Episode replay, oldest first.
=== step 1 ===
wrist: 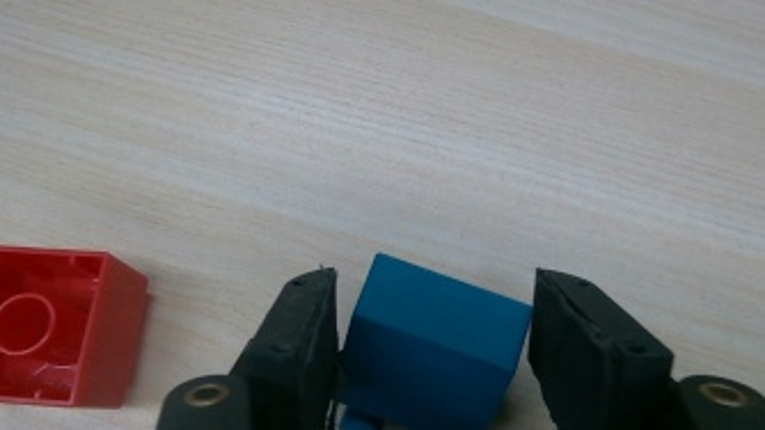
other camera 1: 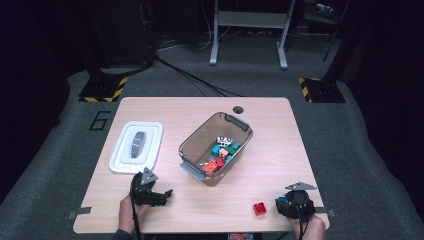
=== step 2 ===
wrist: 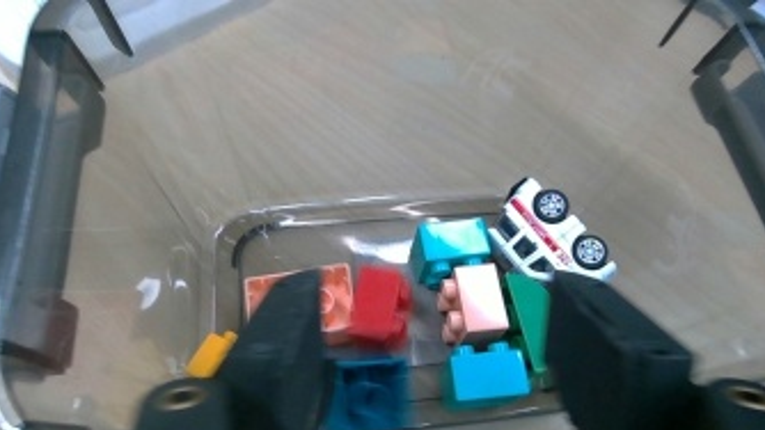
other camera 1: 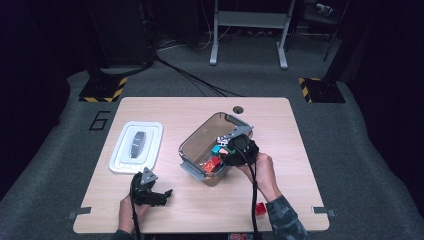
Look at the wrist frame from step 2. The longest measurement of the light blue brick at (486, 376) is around 3.3 cm.
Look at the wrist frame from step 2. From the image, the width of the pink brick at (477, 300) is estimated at 3.0 cm.
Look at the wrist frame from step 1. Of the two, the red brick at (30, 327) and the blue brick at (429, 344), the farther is the red brick.
